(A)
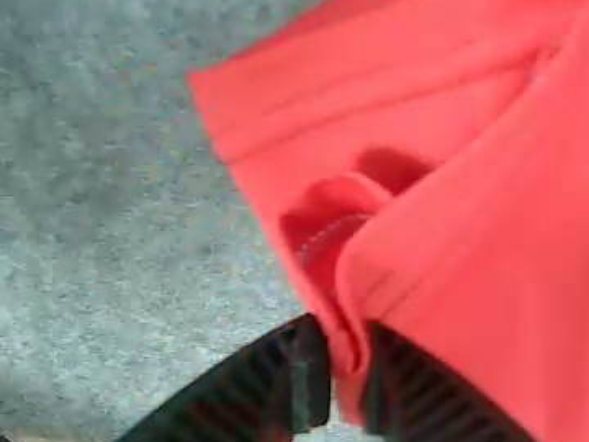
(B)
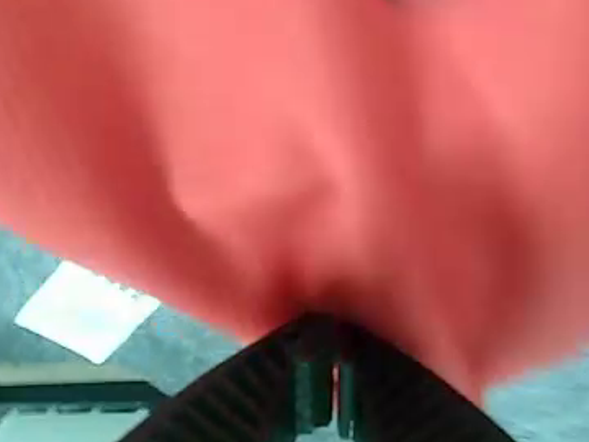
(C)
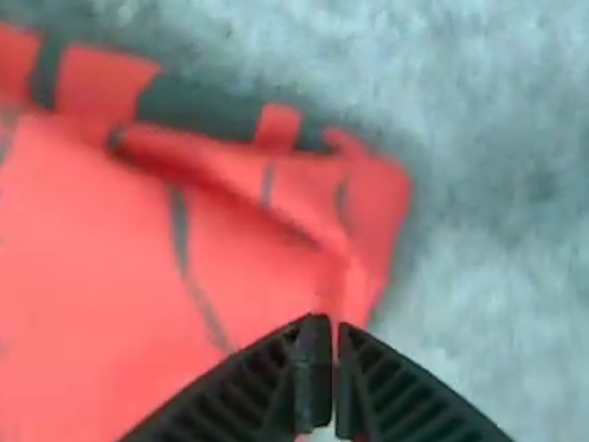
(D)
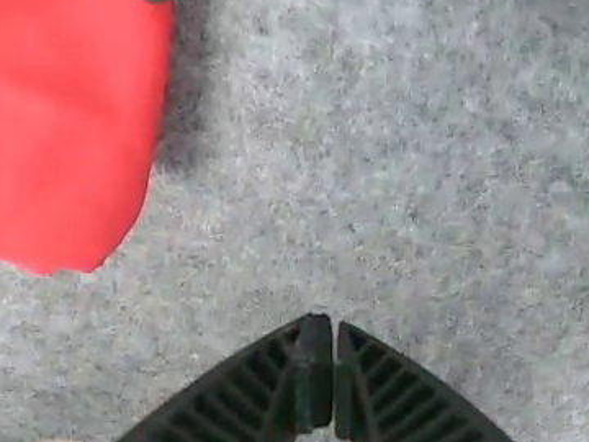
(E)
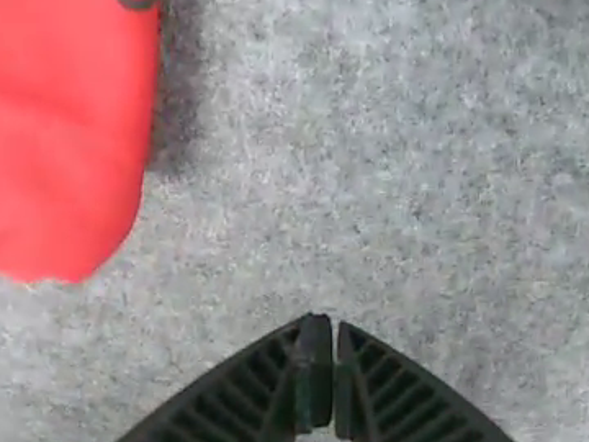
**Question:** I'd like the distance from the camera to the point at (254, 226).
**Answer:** Looking through the camera, the point at (254, 226) is about 23.3 cm away.

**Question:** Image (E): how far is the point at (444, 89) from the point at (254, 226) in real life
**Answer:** A string stretched from the point at (254, 226) to the point at (444, 89) would measure 7.2 cm.

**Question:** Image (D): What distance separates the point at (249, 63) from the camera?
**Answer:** The estimated depth of the point at (249, 63) from the camera is 21.4 cm.

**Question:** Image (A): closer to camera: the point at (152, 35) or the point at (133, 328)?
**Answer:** Of the point at (152, 35) and the point at (133, 328), the lower depth value goes to the point at (152, 35).

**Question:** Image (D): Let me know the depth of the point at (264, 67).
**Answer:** The camera sees the point at (264, 67) at a depth of 21.3 cm.

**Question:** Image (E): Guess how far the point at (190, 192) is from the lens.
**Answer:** In camera coordinates, the point at (190, 192) has a depth of 23.1 cm.

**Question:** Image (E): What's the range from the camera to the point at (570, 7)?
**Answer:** In camera coordinates, the point at (570, 7) has a depth of 19.8 cm.

